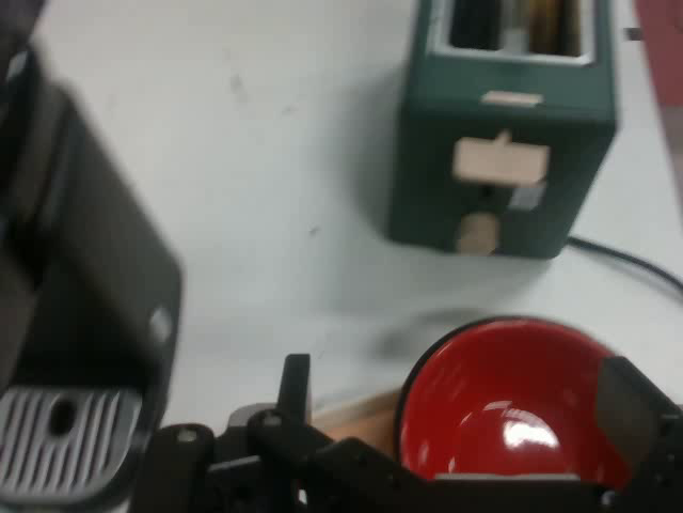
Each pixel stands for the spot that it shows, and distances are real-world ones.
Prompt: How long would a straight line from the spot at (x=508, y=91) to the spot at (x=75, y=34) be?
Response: 0.474 meters.

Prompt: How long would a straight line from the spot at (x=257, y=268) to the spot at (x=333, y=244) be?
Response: 0.064 meters.

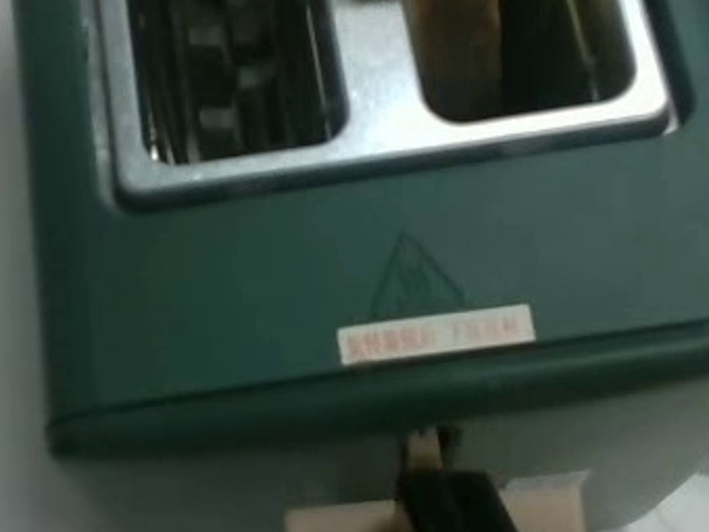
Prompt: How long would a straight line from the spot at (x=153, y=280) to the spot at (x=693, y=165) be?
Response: 0.091 meters.

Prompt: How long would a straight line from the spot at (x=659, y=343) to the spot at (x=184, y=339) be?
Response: 0.075 meters.

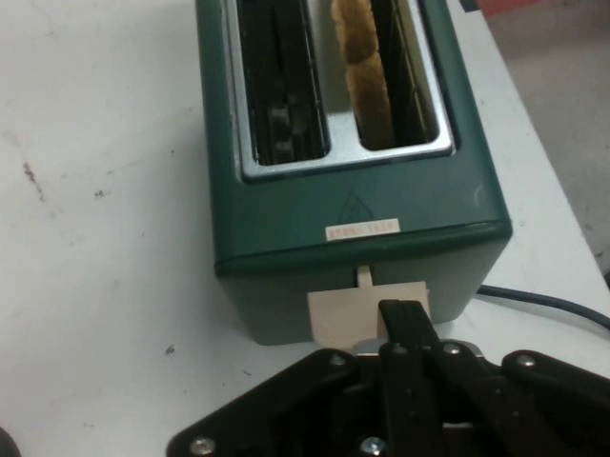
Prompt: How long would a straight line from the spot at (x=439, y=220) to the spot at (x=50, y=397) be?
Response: 0.290 meters.

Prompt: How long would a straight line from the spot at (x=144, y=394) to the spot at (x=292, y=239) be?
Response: 0.200 meters.

